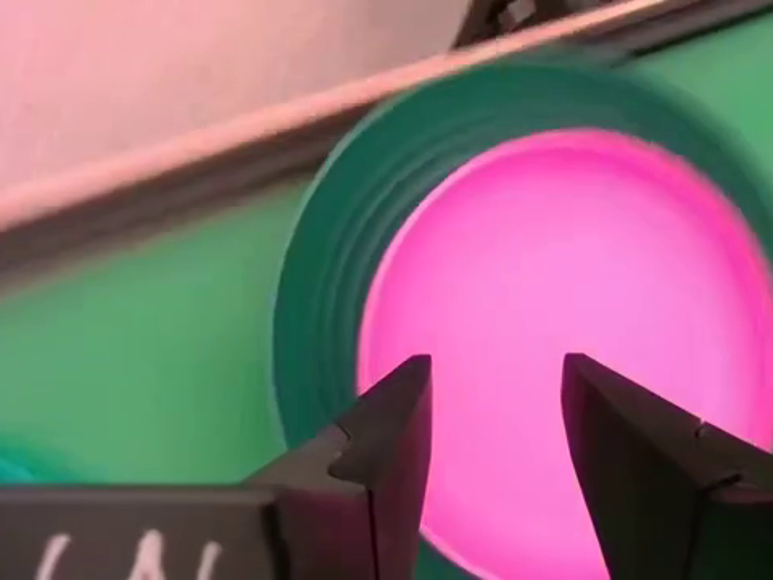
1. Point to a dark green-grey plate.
column 316, row 290
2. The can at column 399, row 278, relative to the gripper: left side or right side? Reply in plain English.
There isn't a can in this view.
